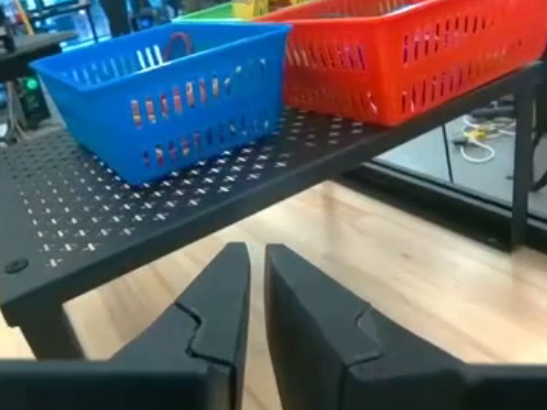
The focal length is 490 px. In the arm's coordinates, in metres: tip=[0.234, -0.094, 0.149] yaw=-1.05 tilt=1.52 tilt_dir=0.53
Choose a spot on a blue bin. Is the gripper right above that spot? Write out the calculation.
Blue bin: pixel (175, 99)
Spot straight below the gripper: below the picture
Gap right in the picture ≈ -0.030 m
Gap up in the picture ≈ 0.133 m
Picture right, in the arm's axes = (cos(yaw), sin(yaw)) = (cos(-1.05), sin(-1.05)) = (0.498, -0.867)
Picture up, in the arm's axes = (-sin(yaw), cos(yaw)) = (0.867, 0.498)
Move = gap right × picture right + gap up × picture up = -0.030 × (0.498, -0.867) + 0.133 × (0.867, 0.498) = (0.100, 0.092) m
Target = tip + move = (0.234, -0.094) + (0.100, 0.092) = (0.334, -0.002) m
Distance to move = √(0.100² + 0.092²) = 0.136 m
Lined up (within 0.02 m)? 0.136 ≥ 0.02, so no
